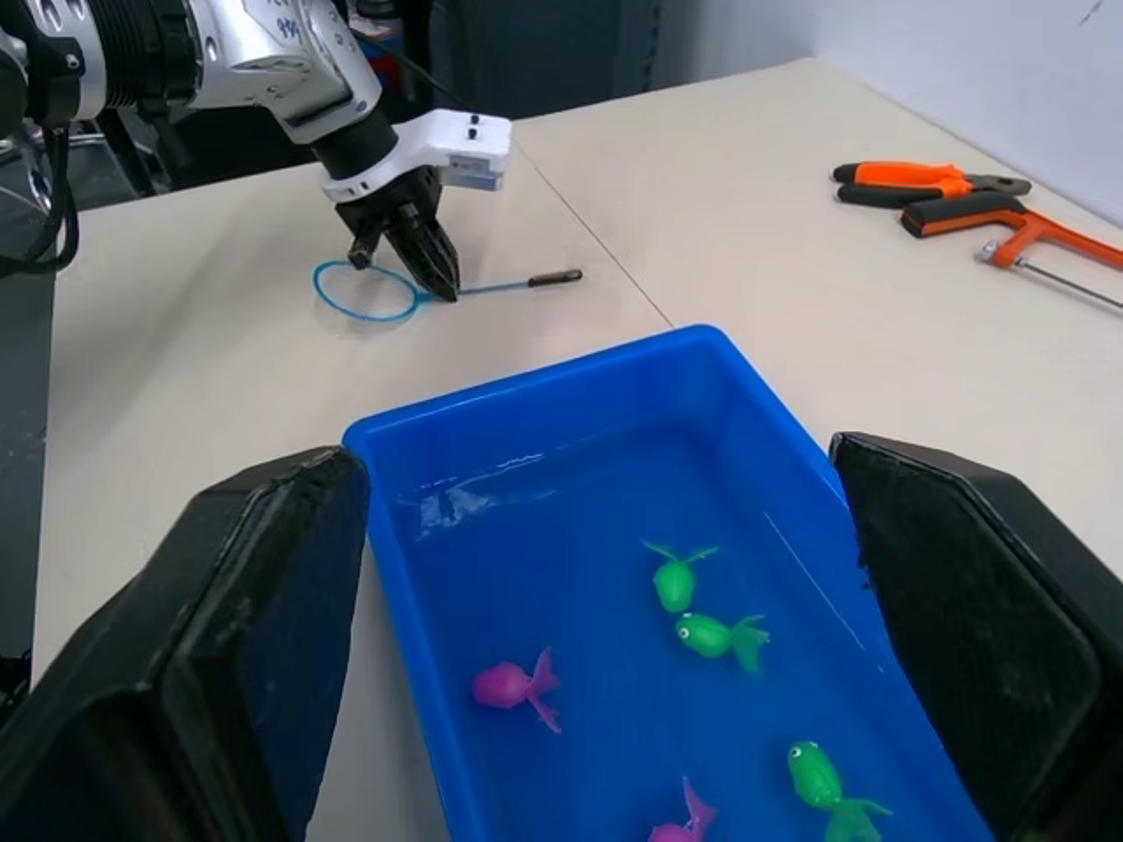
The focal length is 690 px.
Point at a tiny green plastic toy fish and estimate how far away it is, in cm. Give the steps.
Location: (672, 577)
Endpoints: (676, 613), (680, 560)
Apparent size = √((680 − 676)² + (613 − 560)²) = 53 px
True size ≈ 2.3 cm
Distance = focal length × true size / apparent size = 690 × 2.3 / 53 = 29.9 cm
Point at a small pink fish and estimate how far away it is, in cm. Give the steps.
Location: (500, 685)
Endpoints: (472, 693), (551, 690)
Apparent size = √((551 − 472)² + (693 − 690)²) = 79 px
True size ≈ 3.2 cm
Distance = focal length × true size / apparent size = 690 × 3.2 / 79 = 27.9 cm
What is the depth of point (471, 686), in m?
0.276
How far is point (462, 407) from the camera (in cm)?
31.7
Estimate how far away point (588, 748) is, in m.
0.260
